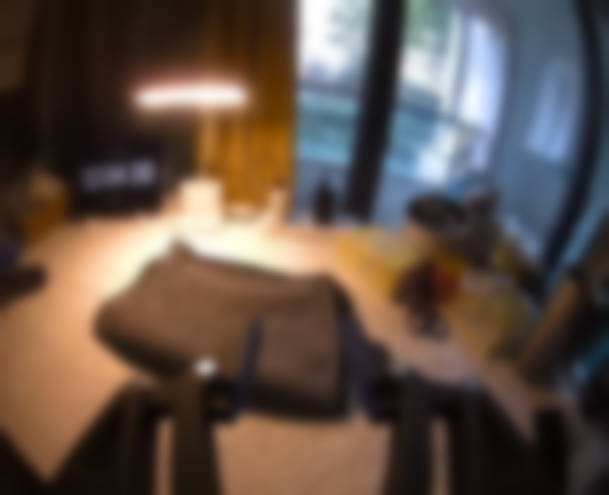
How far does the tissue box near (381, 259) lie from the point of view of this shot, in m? From the lens, the tissue box near (381, 259) is about 0.336m away.
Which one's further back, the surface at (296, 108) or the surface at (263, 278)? Of the pair the surface at (296, 108) and the surface at (263, 278), the one farther out is the surface at (296, 108).
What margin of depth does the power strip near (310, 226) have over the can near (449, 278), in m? Seen from the camera, the power strip near (310, 226) lies further off than the can near (449, 278) by about 0.136m.
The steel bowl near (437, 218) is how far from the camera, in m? Seen from the camera, the steel bowl near (437, 218) lies at a depth of 0.399m.
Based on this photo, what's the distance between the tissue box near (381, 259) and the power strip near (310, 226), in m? The distance from the tissue box near (381, 259) to the power strip near (310, 226) is 0.160m.
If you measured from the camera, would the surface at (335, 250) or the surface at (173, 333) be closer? The nearer to the camera, of the surface at (335, 250) and the surface at (173, 333), is the surface at (173, 333).
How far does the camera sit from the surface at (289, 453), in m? The depth of the surface at (289, 453) is 0.159m.
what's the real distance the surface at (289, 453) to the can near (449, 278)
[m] As the crow flies, the surface at (289, 453) to the can near (449, 278) is 0.299m.
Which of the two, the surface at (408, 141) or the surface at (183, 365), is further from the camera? Of the surface at (408, 141) and the surface at (183, 365), the one sitting further away is the surface at (408, 141).
